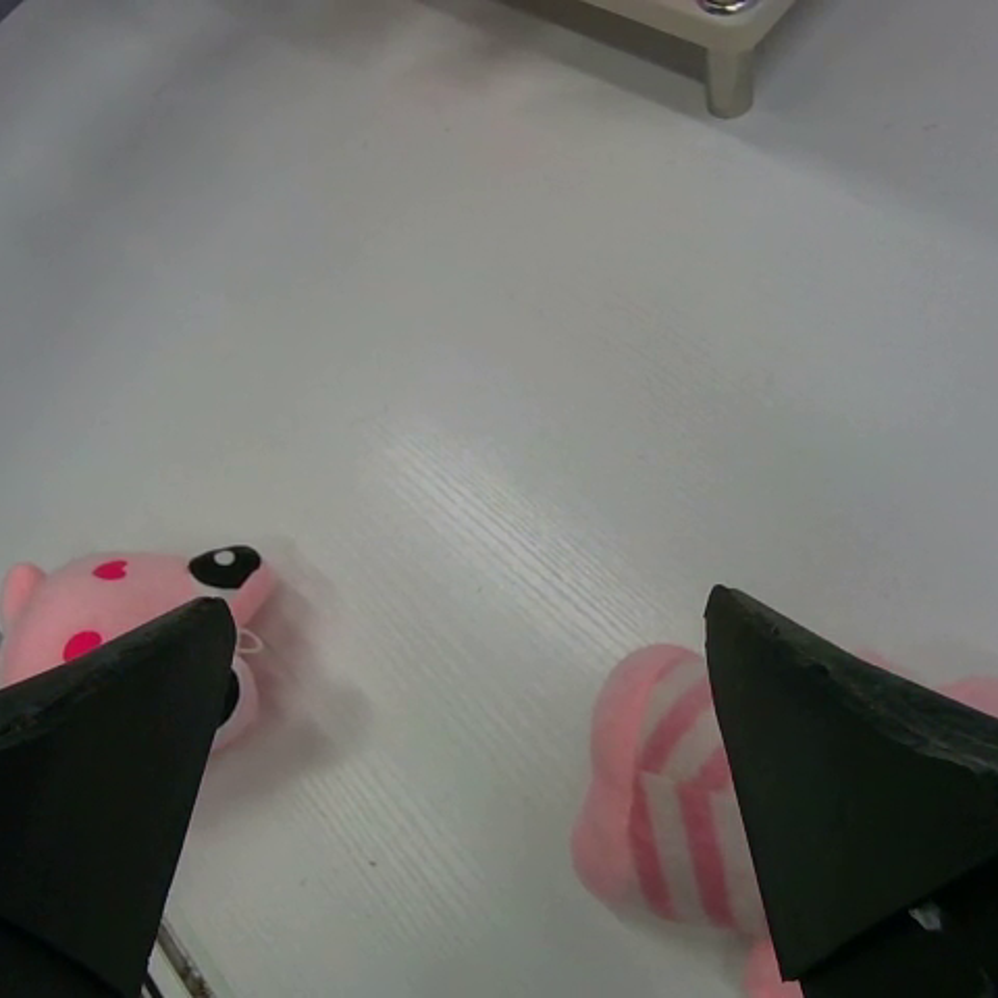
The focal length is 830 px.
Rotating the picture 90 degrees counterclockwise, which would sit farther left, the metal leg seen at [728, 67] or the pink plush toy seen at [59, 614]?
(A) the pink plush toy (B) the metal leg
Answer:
B
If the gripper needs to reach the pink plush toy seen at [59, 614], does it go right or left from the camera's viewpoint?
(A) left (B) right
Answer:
A
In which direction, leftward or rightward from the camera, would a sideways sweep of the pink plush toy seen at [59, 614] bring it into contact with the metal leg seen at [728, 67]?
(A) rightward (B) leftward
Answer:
A
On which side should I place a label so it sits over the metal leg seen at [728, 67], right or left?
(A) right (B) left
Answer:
A
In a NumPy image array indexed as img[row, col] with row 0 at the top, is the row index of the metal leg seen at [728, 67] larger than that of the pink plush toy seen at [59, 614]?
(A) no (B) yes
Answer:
A
